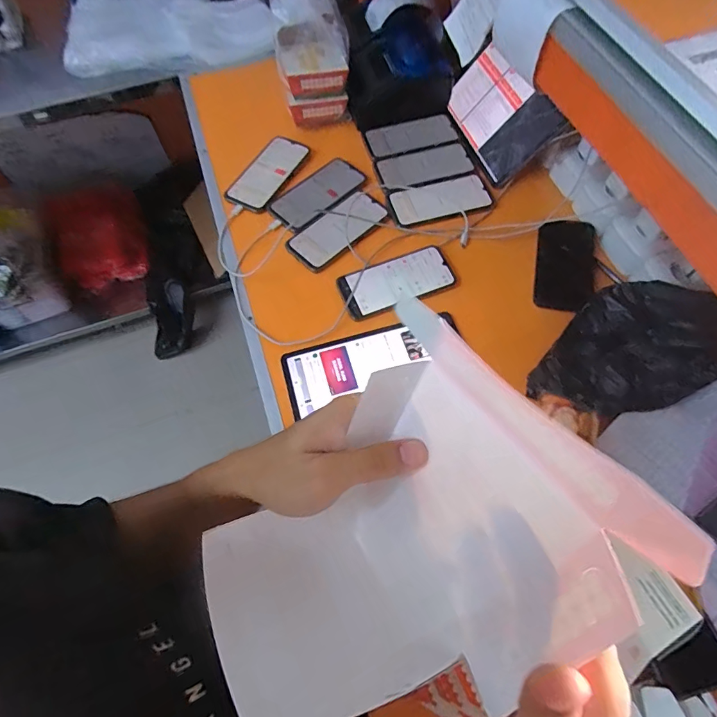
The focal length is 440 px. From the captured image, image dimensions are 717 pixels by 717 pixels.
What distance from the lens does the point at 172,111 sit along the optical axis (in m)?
1.578

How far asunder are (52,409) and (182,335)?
50.6cm

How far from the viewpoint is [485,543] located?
0.737 feet

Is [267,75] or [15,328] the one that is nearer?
[267,75]

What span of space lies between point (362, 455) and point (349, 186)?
23.98 inches

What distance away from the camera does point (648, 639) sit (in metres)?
0.332

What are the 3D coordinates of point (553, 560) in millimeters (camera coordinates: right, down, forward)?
(85, 88, 190)

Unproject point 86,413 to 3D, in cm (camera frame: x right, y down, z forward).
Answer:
(-95.3, 19.2, 153.6)

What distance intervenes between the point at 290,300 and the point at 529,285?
0.363 meters

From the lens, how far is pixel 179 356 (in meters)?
1.579

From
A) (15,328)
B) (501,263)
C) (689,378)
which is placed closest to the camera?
(689,378)

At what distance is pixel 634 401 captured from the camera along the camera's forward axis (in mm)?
537

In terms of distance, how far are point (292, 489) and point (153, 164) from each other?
6.496 ft

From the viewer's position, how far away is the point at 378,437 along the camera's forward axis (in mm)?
259

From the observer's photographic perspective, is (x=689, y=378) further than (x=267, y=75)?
No

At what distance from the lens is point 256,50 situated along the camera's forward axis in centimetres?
91.7

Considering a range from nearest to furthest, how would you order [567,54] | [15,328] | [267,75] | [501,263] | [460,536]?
[460,536], [567,54], [501,263], [267,75], [15,328]

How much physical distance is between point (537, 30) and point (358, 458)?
48.3 cm

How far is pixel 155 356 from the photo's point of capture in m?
1.552

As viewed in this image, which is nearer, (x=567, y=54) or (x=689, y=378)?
(x=567, y=54)

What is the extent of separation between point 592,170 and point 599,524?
68.4 cm

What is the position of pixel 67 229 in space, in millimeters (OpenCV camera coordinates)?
(-1009, -446, 1522)

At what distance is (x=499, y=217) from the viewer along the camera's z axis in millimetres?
737
